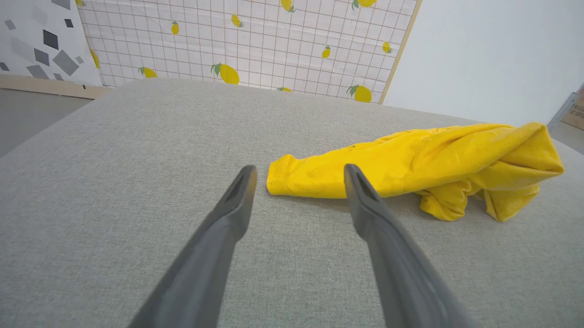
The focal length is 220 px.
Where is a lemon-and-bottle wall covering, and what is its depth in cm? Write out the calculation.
Position in the image: (315, 47)
Edge pixels: (93, 51), (398, 51)
Apparent size = 398 − 93 = 305 px
True size ≈ 122.4 cm
Depth = focal length × true size / apparent size = 220 × 122.4 / 305 = 88.3 cm
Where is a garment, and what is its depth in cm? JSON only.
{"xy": [487, 162], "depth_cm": 18.9}
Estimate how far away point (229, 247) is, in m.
0.074
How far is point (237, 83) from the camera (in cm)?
94.5
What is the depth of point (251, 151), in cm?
27.1
